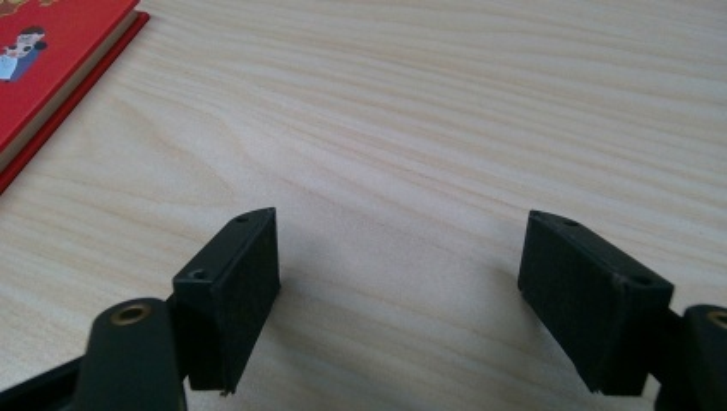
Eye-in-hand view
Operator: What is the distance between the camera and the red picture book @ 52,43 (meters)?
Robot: 0.140 meters
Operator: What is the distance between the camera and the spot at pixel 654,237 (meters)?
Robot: 0.113 meters
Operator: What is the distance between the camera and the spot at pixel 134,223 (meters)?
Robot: 0.115 meters
